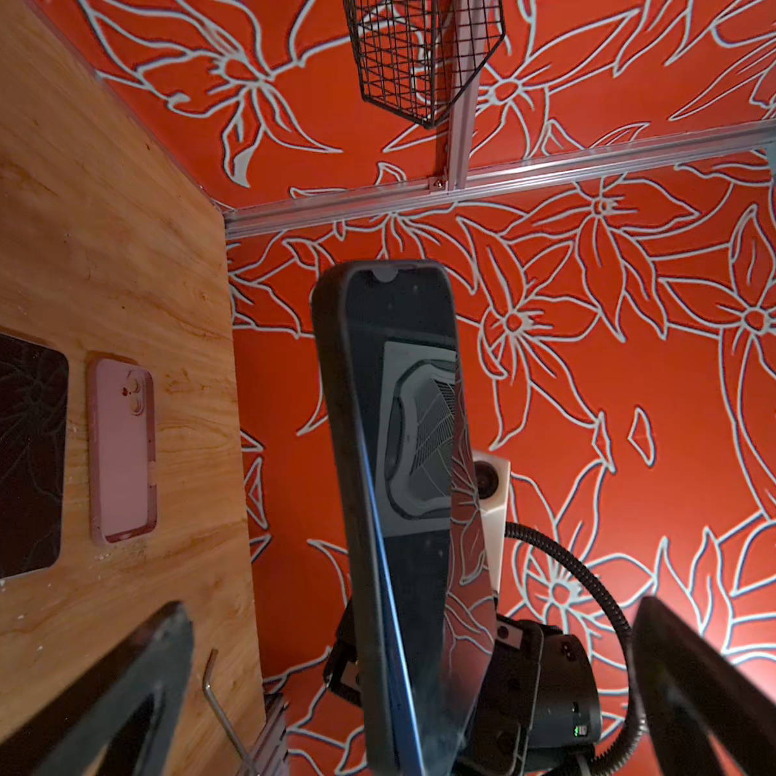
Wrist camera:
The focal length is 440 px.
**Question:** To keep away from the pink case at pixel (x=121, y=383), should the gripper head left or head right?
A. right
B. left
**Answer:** A. right

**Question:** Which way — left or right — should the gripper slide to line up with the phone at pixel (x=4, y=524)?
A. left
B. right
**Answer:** A. left

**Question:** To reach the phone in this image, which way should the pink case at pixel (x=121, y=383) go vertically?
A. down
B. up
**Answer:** A. down

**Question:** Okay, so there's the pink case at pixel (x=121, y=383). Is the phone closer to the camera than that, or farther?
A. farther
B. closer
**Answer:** B. closer

